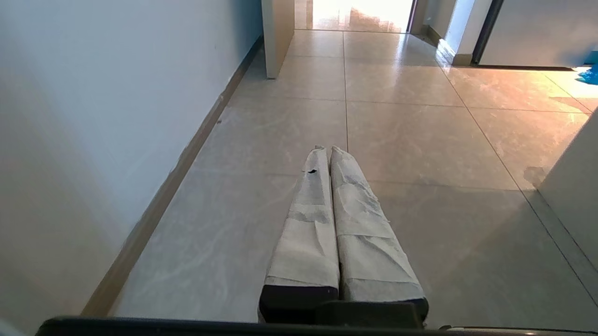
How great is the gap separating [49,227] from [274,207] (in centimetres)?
58.0

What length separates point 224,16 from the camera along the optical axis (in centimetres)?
142.8

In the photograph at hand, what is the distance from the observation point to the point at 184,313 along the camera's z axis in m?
0.731

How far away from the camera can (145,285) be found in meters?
0.784

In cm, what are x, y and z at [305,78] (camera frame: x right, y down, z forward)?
(4.1, -56.2, 177.3)

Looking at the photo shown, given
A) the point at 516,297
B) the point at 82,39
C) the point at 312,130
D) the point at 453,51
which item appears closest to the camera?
the point at 82,39

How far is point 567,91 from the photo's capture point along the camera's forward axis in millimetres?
1681

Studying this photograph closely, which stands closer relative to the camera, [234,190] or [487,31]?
[234,190]

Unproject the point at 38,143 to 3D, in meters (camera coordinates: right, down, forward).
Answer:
(-0.468, -0.057, 0.544)

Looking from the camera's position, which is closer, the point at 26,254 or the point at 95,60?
the point at 26,254

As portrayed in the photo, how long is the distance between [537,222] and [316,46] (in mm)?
1757

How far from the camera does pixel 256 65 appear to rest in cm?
190.7

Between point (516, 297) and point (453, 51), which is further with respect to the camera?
point (453, 51)

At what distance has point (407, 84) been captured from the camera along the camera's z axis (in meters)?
1.717

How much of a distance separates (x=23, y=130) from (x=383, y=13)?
10.143 feet

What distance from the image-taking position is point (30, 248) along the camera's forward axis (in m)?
0.549

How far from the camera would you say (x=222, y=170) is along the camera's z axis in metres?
1.143

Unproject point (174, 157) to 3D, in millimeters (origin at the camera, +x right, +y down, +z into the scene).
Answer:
(-425, -60, 1045)

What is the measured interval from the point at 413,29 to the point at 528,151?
1.603 meters

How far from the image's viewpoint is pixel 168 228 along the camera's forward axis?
925 mm

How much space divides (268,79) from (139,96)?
1024 mm

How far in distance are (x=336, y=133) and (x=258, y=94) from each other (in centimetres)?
52.7

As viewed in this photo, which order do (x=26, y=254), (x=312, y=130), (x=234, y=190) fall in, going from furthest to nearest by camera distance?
(x=312, y=130), (x=234, y=190), (x=26, y=254)
